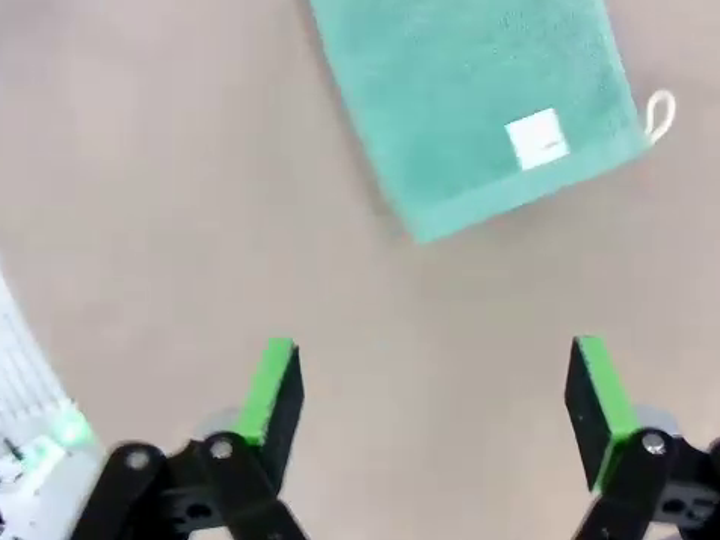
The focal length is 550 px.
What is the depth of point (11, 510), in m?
0.446
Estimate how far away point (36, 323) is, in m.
0.360
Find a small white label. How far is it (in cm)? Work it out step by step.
Position in the image: (536, 136)
Edge pixels: (513, 148), (560, 130)
Size in pixels = √((560 − 513)² + (148 − 130)²) = 50 px
Actual size ≈ 3.3 cm
Depth = focal length × actual size ÷ size in pixels = 550 × 3.3 ÷ 50 = 36.3 cm
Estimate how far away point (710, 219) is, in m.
0.370
